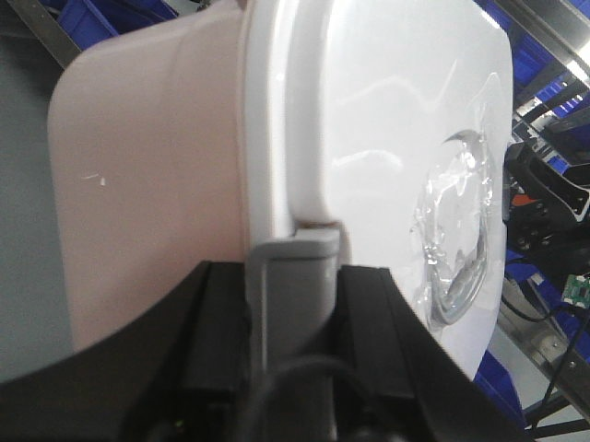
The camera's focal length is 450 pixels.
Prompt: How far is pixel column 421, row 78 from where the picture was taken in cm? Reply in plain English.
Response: I'd estimate 15.1 cm.

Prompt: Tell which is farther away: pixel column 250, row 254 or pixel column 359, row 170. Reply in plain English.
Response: Looks like pixel column 359, row 170.

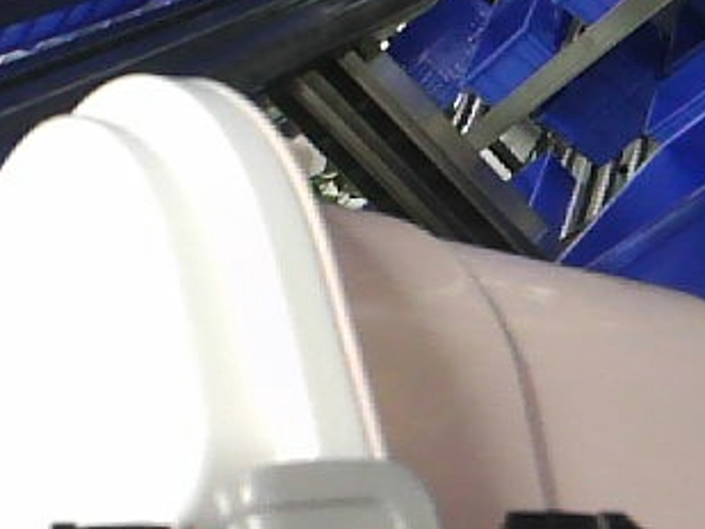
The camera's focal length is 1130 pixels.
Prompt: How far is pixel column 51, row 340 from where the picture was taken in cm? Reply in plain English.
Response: I'd estimate 15.1 cm.

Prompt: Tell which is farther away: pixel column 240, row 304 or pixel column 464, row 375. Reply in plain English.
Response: Looks like pixel column 464, row 375.

